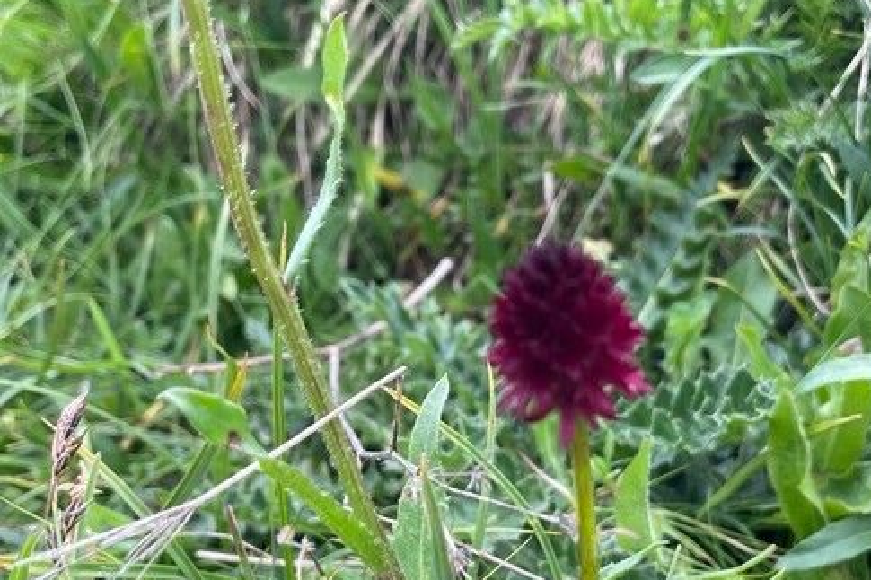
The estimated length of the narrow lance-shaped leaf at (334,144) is 3.3 cm.
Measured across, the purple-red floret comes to 2.0 cm.
